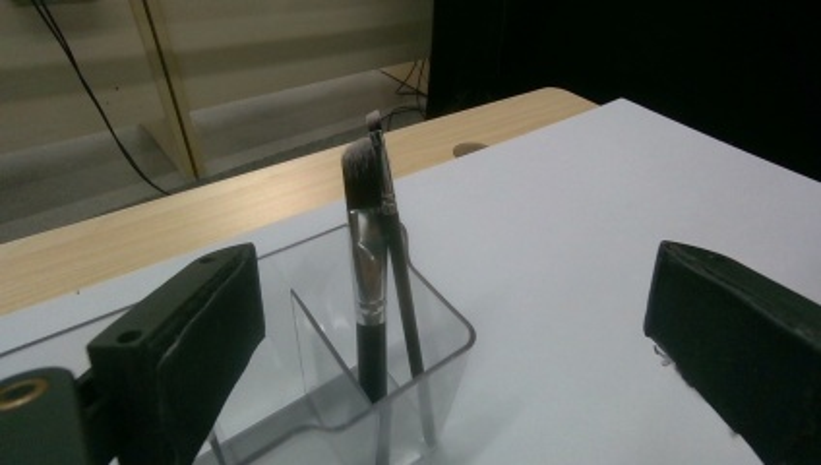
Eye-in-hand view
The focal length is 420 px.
[request] From end to end, how long is the silver ferrule at 368,247, in cm? Tell me briefly.
[reply] The longest visible dimension of the silver ferrule at 368,247 is 4.3 centimetres.
[request] How broad is the silver ferrule at 368,247, in cm? Tell me briefly.
[reply] For the silver ferrule at 368,247, the width is 1.2 centimetres.
[request] Please tell me the depth of the silver ferrule at 368,247 as seen from the camera. In cm, please. Tell me briefly.
[reply] Looking through the camera, the silver ferrule at 368,247 is about 15.4 centimetres away.
